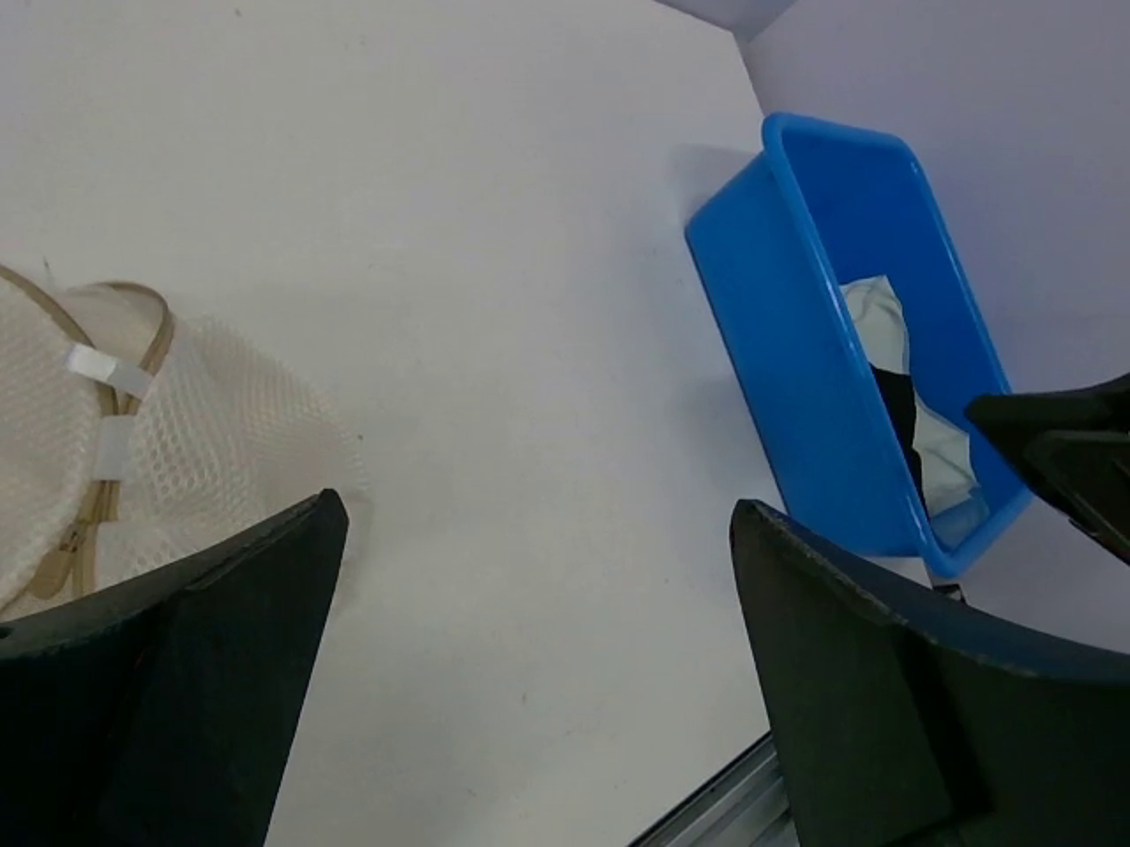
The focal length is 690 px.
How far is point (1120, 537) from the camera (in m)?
0.31
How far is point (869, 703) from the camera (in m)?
0.08
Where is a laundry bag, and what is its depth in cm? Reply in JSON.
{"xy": [154, 436], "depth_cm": 25.8}
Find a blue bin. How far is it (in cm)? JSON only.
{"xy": [834, 207], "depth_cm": 77.1}
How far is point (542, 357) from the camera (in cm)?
48.9
